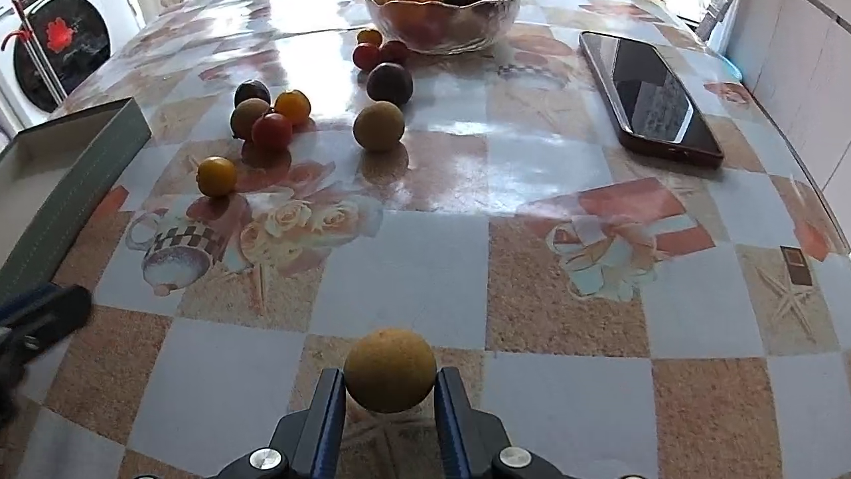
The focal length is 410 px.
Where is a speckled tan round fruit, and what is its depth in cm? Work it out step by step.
Location: (391, 366)
Edges: (344, 370), (436, 370)
Apparent size = 436 - 344 = 92 px
Physical size ~ 2.6 cm
Depth = focal length * physical size / apparent size = 410 * 2.6 / 92 = 11.6 cm
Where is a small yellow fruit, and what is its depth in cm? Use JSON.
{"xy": [218, 174], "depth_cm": 19.5}
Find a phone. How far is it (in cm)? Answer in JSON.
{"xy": [657, 120], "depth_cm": 19.7}
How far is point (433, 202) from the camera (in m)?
0.18
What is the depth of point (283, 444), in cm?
8.4
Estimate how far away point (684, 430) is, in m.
0.11
